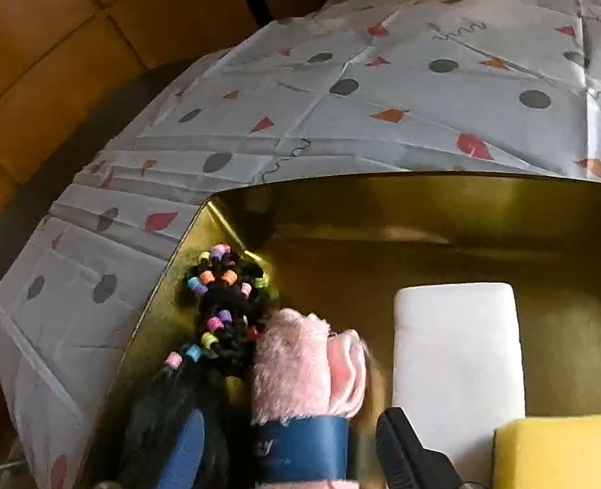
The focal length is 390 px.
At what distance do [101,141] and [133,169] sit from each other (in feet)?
0.645

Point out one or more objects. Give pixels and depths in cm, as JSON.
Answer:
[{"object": "patterned tablecloth", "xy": [419, 76], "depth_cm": 33.4}, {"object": "white sponge block", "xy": [458, 351], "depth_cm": 15.0}, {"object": "yellow sponge", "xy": [579, 479], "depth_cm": 8.6}, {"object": "rolled pink towel", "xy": [311, 441], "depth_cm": 13.8}]

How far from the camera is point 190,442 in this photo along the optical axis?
0.307 ft

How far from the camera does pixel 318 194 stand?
0.221 metres

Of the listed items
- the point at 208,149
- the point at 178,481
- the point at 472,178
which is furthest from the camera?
the point at 208,149

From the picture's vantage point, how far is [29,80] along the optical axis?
601 millimetres

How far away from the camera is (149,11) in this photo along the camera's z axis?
0.760 m

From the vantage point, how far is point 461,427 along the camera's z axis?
0.130 m

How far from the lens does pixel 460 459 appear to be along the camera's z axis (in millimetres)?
123

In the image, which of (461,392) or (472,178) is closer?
(461,392)

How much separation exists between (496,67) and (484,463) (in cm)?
33.5

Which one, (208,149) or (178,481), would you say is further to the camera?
(208,149)

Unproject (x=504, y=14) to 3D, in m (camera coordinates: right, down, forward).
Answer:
(0.239, -0.285, 0.364)

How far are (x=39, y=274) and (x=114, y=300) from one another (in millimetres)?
166

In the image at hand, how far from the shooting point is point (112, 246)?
13.42 inches

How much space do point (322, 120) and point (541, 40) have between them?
262 millimetres

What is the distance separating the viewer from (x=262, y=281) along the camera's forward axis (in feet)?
0.738

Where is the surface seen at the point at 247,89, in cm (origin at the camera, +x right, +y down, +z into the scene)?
(-6.0, -18.4, 43.6)
